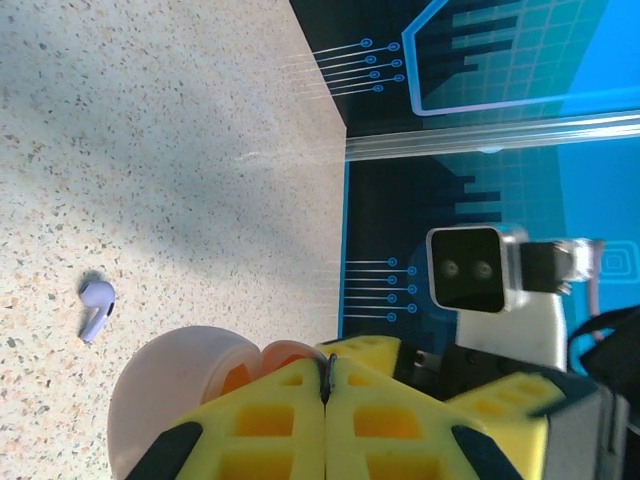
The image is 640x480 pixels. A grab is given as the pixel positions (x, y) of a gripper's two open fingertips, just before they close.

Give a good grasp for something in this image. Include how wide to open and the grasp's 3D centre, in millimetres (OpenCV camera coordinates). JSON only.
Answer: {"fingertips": [[48, 310], [127, 301]], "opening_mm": 51, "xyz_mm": [-124, 36, 211]}

